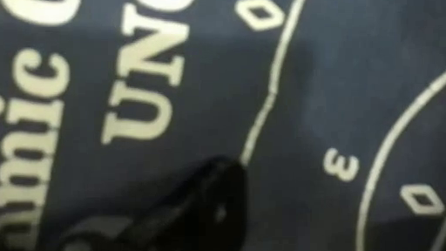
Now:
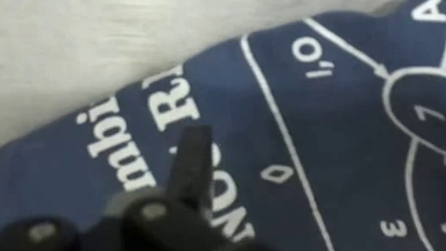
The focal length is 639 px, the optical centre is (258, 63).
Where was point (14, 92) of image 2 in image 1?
out of view
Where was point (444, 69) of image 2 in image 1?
moved
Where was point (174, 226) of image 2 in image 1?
on the gripper
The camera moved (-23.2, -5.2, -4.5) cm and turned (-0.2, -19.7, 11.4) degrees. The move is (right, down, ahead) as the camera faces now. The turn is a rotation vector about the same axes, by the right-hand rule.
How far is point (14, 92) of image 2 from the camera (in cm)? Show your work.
In image 1: out of view, so can't triangulate
Depth by eye ≈ 21.2 cm
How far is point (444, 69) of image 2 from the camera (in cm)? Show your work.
In image 1: it moved, so can't triangulate
Depth by eye ≈ 16.3 cm
